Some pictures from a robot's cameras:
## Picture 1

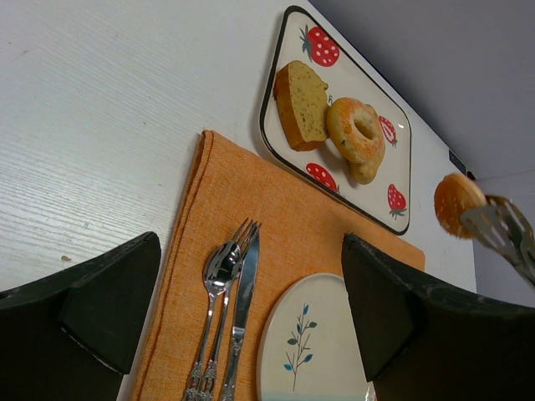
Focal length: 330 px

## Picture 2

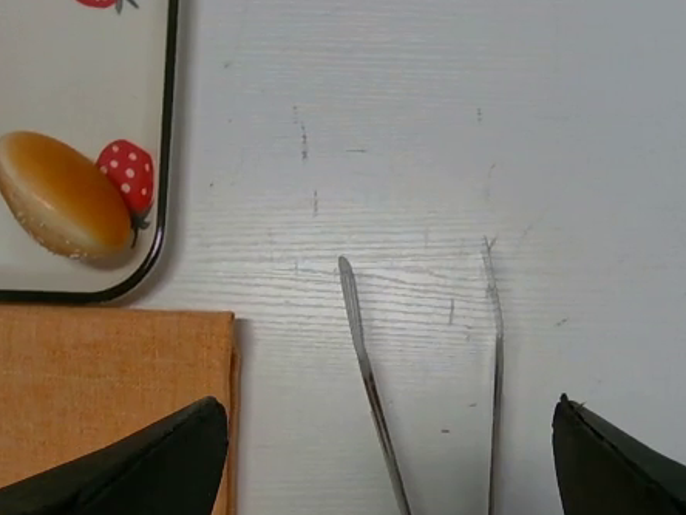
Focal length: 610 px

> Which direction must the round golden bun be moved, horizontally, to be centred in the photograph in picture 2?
right
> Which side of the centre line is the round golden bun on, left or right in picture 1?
right
